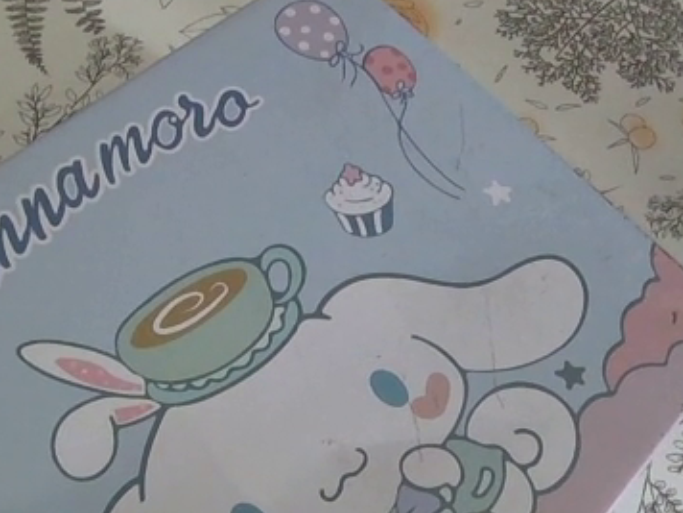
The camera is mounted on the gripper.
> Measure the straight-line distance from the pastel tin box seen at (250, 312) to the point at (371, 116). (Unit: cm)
5.2 cm.
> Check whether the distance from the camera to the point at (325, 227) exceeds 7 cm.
Yes.
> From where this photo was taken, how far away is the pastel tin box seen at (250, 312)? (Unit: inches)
5.5 in.
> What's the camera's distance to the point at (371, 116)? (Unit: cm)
16.3 cm.
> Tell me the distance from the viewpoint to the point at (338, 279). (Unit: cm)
14.5 cm.
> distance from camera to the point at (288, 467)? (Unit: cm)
12.9 cm.
